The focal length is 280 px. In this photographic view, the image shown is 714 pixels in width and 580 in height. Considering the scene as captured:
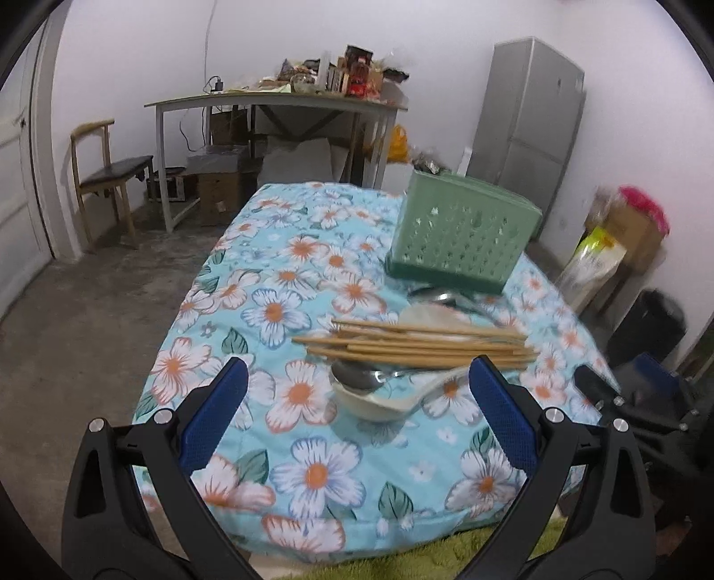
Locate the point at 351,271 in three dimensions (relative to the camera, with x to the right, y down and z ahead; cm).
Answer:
(-0.8, -1.6, 33.6)

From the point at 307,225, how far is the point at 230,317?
0.218 metres

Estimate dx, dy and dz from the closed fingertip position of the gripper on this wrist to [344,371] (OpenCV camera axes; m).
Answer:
(-0.012, 0.039, 0.093)

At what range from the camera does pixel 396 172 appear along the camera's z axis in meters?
1.829

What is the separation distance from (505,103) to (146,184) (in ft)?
8.986

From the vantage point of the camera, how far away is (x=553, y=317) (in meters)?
0.344

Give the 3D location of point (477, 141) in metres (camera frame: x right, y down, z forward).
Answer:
(1.031, -1.228, 1.975)

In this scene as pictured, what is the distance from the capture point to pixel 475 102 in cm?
185.2

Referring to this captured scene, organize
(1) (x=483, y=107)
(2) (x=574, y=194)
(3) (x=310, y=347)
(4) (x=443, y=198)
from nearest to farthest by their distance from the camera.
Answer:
1. (3) (x=310, y=347)
2. (4) (x=443, y=198)
3. (2) (x=574, y=194)
4. (1) (x=483, y=107)

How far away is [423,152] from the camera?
1960 mm

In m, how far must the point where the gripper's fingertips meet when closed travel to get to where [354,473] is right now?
0.100

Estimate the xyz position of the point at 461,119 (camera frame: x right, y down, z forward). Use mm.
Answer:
(904, -1435, 1962)

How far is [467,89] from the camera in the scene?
179.0 centimetres

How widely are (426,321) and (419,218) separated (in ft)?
0.394

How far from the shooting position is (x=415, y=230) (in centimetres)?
32.4

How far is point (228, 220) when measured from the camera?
1366mm

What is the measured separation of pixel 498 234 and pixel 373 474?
11.97 inches

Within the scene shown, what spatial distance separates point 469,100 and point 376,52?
0.893m

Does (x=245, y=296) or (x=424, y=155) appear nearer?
(x=245, y=296)

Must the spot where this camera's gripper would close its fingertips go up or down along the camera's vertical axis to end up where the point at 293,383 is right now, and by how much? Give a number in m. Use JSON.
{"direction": "down", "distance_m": 0.046}

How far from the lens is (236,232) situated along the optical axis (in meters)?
0.383

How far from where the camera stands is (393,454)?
172 mm

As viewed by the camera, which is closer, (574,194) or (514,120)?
(514,120)

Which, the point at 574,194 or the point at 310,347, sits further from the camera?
the point at 574,194

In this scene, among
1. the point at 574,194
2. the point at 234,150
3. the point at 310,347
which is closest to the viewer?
the point at 310,347

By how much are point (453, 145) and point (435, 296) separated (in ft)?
7.512

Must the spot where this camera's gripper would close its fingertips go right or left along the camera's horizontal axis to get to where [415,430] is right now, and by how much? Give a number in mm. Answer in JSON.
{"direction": "right", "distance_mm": 45}
